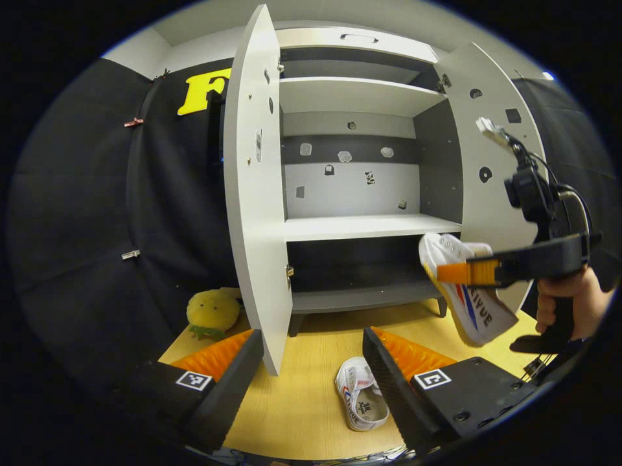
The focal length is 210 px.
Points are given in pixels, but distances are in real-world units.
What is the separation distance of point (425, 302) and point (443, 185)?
0.45 metres

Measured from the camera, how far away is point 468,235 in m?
0.41

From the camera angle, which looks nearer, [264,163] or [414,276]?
[264,163]

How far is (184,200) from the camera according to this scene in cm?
75.2

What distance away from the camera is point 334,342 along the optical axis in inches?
19.35

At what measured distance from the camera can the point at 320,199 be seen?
2.325 feet

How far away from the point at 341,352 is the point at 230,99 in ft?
1.99

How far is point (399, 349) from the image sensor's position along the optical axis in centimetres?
10.0

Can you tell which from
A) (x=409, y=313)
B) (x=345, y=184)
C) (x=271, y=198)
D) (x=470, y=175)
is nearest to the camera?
(x=271, y=198)

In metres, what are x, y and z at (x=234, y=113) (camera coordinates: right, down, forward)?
(-0.077, -0.137, 0.166)

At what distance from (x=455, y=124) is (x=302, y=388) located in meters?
0.83

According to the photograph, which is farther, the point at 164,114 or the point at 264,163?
the point at 164,114

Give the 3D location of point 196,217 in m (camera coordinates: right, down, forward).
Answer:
(-0.480, -0.077, 0.775)

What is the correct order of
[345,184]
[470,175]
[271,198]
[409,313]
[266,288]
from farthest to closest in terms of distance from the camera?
1. [345,184]
2. [409,313]
3. [470,175]
4. [271,198]
5. [266,288]

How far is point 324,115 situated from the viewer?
626mm

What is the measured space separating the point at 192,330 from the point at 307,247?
1.663 ft

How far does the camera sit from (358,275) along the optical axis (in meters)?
0.64

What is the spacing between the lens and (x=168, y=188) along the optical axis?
0.72 meters

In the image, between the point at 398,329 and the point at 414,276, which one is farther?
the point at 414,276

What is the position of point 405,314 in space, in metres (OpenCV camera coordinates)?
(0.304, 0.299, 0.571)

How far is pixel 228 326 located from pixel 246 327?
6.3 cm

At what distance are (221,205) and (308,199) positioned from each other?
365 millimetres

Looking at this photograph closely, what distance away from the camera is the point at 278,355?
10.94 inches
